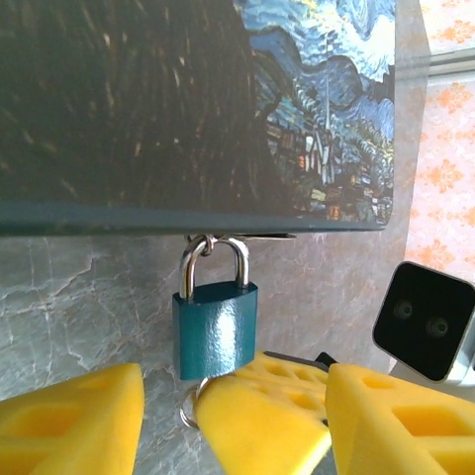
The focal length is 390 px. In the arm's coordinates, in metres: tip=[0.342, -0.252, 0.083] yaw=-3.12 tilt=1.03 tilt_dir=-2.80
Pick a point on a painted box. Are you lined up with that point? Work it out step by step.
Painted box: pixel (155, 109)
Where the gripper would land, going straight down: (61, 323)
Offset right in the image ≈ -0.026 m, after correcting for the viewing angle (in raw pixels, the point is right of the landing spot)
Offset up in the image ≈ 0.060 m
Image right, in the arm's axes = (cos(yaw), sin(yaw)) = (cos(-3.12), sin(-3.12)) = (-1.000, -0.022)
Image up, in the arm's axes = (-sin(yaw), cos(yaw)) = (0.022, -1.000)
Move = offset right × image right + offset up × image up = -0.026 × (-1.000, -0.022) + 0.060 × (0.022, -1.000) = (0.027, -0.059) m
Target = tip + move = (0.342, -0.252) + (0.027, -0.059) = (0.369, -0.311) m
Distance to move = √(0.027² + (-0.059)²) = 0.065 m
Lined up (within 0.02 m)? 0.065 ≥ 0.02, so no
